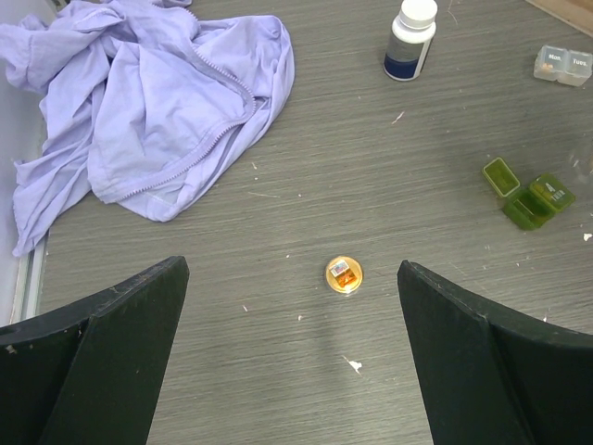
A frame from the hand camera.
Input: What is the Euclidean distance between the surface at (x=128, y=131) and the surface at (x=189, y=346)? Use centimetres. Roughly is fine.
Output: 23 cm.
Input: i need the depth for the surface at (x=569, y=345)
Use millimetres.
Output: 61 mm.
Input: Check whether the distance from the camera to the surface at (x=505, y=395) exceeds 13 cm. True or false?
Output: False.
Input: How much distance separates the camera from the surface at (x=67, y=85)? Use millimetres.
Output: 381 mm.
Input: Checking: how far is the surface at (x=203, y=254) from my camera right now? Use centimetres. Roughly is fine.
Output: 39 cm.
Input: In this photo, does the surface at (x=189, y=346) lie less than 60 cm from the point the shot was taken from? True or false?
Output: True.
